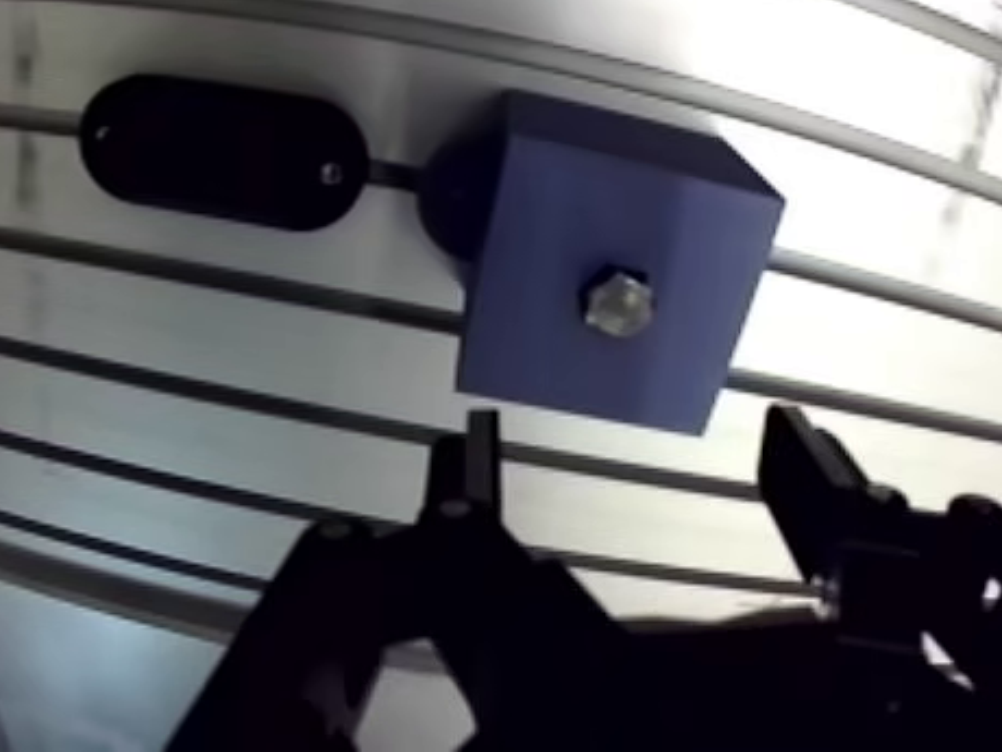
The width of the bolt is 1.7 cm.
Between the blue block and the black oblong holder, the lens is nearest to the blue block.
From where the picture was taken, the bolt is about 21.7 cm away.
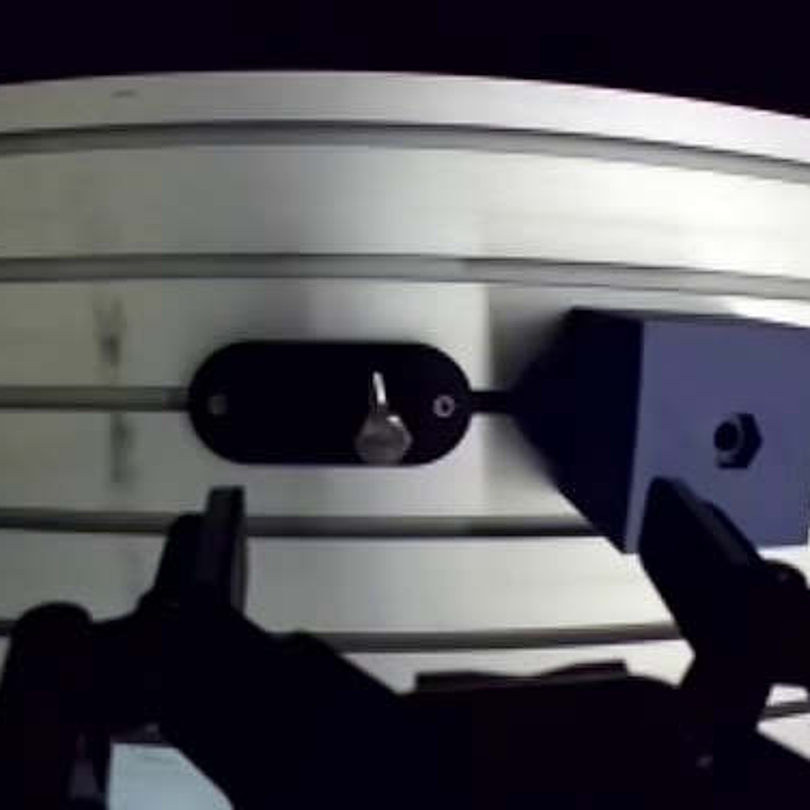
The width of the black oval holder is 4.4 cm.
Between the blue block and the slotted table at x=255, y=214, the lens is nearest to the blue block.
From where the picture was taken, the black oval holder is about 29.6 cm away.
